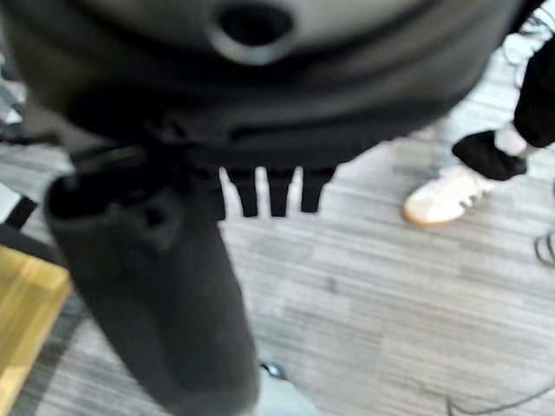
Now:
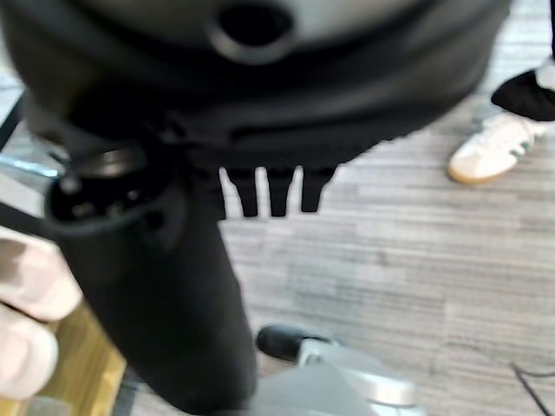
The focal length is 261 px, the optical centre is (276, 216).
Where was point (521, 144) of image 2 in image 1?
[470, 197]
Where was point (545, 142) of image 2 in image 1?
[491, 199]
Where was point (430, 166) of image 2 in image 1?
[387, 202]
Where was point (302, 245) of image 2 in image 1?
[255, 260]
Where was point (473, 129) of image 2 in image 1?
[430, 175]
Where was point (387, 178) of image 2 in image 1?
[348, 206]
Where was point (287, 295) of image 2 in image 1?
hidden
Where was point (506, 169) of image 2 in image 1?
[454, 218]
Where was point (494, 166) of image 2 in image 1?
[444, 213]
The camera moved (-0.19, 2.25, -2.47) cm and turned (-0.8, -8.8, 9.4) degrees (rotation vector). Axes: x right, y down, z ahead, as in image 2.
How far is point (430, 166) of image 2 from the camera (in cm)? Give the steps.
In image 1: (387, 202)
Lens distortion: small
Without the rotation = (387, 202) rotated by (0.8, 8.8, -9.4) degrees = (434, 174)
Disparity in y = 174 − 166 = 8 px, too small to triangulate
Estimated depth ≈ 63.3 cm
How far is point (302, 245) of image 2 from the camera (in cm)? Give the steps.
In image 1: (255, 260)
Lens distortion: small
Without the rotation = (255, 260) rotated by (0.8, 8.8, -9.4) degrees = (302, 256)
Disparity in y = 256 − 245 = 11 px
Pixels from centre = 256 − 216 = 40 px
Depth = (focal length × move down − pixels from centre × move ahead) / disparity = (261 × 2.25 − 40 × (-2.47)) / 11 = (587.25 − (-98.8)) / 11 = 686.05 / 11 = 62.4 cm
